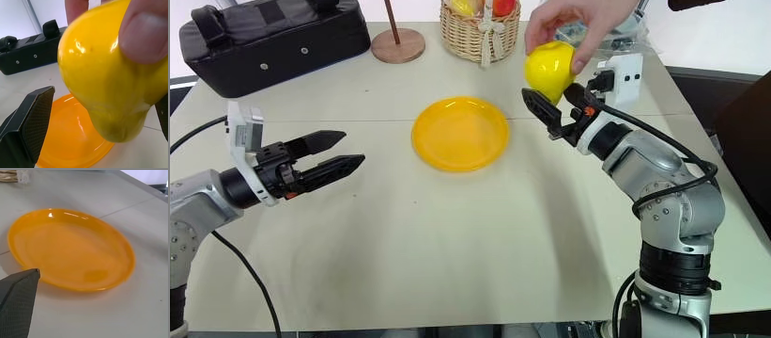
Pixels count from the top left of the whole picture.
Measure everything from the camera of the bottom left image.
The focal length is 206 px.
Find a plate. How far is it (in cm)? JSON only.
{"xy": [71, 248], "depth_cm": 33.9}
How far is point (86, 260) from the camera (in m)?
0.327
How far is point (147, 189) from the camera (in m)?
0.739
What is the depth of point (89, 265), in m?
0.320
